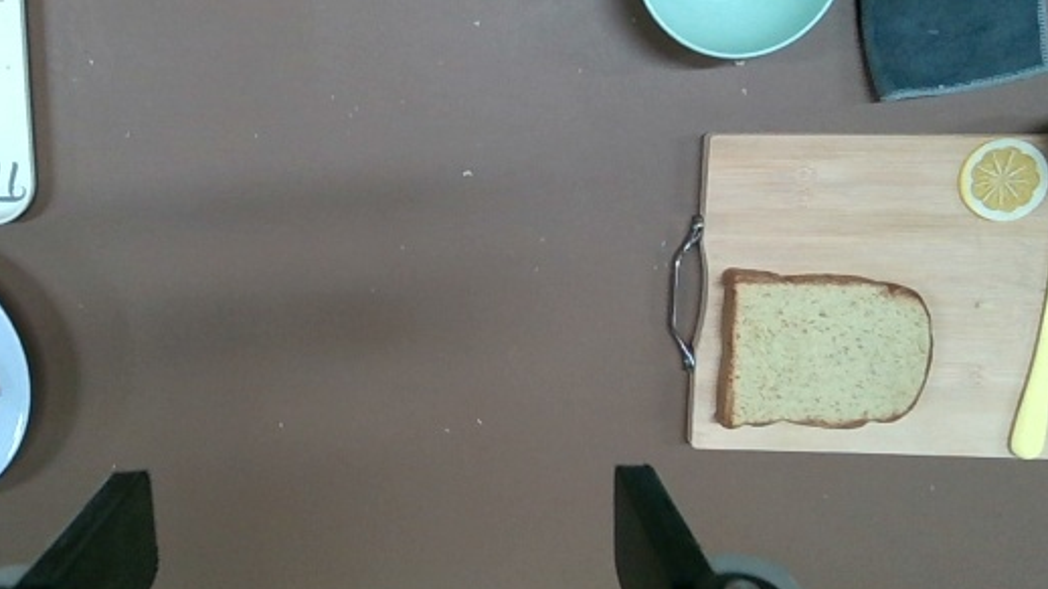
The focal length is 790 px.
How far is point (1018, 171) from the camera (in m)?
0.541
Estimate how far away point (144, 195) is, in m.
0.592
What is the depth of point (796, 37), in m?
0.497
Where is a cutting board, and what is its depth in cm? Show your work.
Pixel: (794, 203)
Edge pixels: (703, 287), (1042, 297)
Apparent span = √((1042 − 703)² + (297 − 287)²) = 339 px
Real span ≈ 24.0 cm
Distance from the camera = focal length × real span ÷ apparent span = 790 × 24.0 ÷ 339 = 55.9 cm
